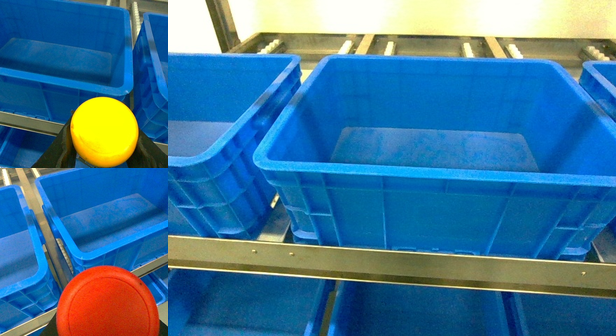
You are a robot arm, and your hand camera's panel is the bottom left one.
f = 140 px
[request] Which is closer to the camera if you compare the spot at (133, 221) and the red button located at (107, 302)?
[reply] the red button located at (107, 302)
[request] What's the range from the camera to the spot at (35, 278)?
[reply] 20.9 centimetres
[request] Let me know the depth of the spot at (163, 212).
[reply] 53.3 centimetres
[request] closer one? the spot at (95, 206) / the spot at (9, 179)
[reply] the spot at (95, 206)
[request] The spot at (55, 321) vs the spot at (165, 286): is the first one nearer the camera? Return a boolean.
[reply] true
